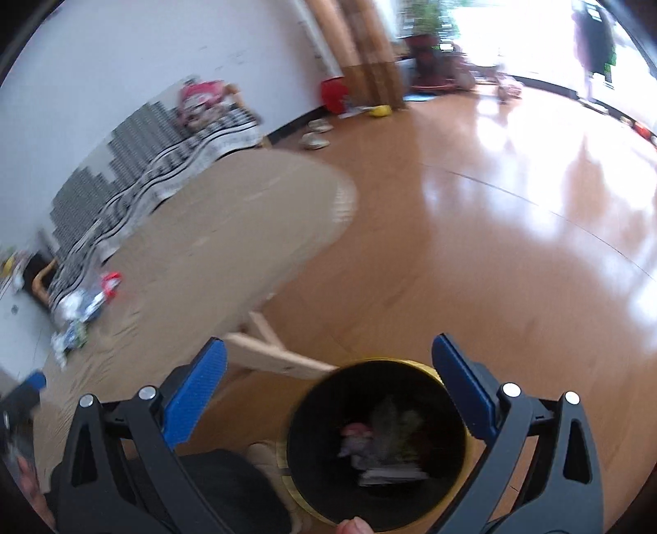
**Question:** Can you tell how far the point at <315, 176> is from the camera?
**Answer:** About 29.8cm

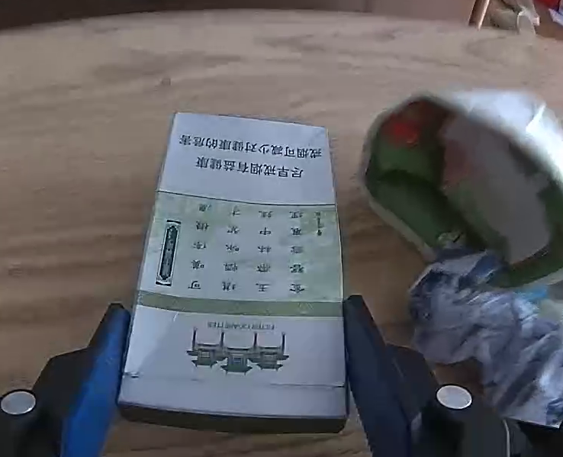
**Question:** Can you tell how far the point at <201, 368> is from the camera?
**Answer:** About 10.7cm

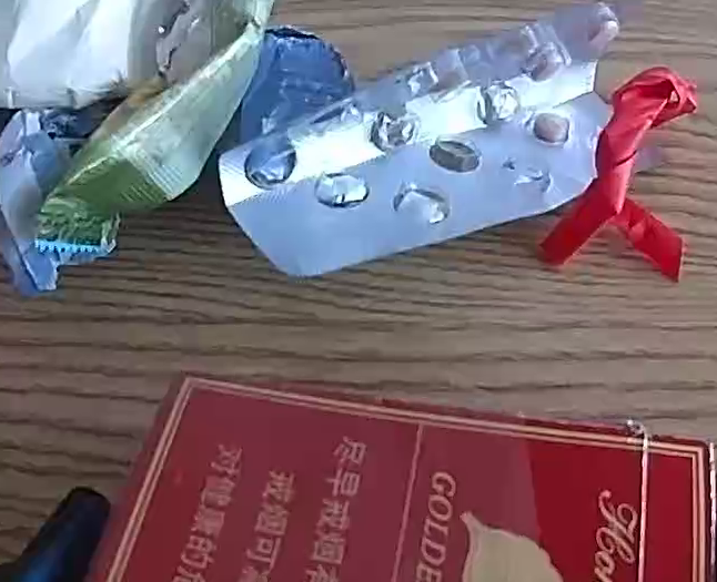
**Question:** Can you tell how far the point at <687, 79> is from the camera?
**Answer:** About 18.7cm

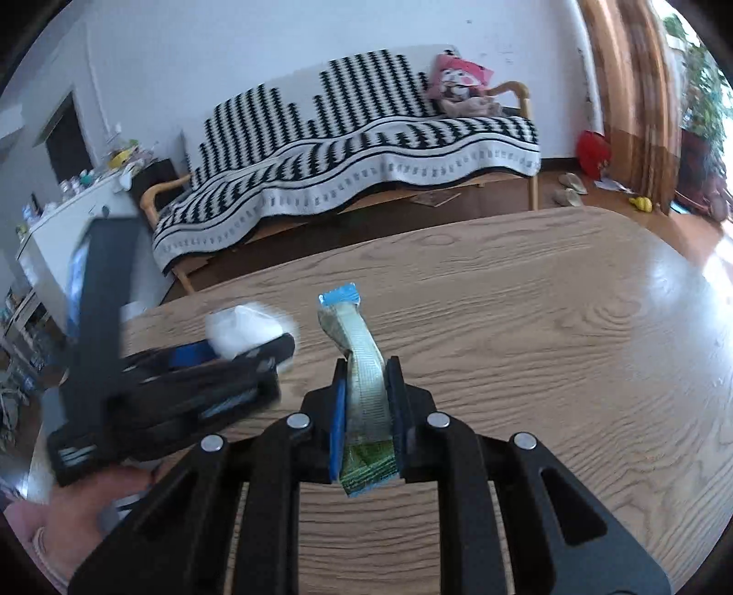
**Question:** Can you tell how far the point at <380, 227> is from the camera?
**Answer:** About 138.7cm

